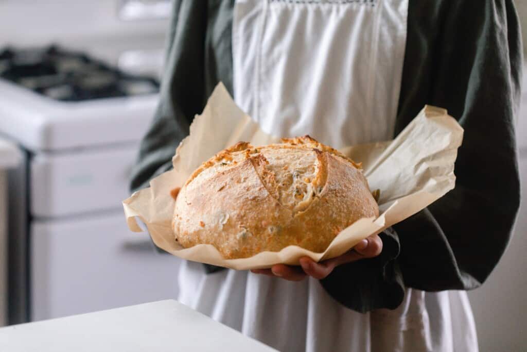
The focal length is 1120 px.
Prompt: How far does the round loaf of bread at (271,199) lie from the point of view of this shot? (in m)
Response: It's roughly 1.200 metres from the lens.

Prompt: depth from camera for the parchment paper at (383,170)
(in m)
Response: Approximately 1.336 metres.

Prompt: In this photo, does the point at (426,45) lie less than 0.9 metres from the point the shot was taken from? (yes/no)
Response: no

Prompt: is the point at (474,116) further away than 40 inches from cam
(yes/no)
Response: yes

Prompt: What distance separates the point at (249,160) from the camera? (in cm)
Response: Roughly 123.0 centimetres.

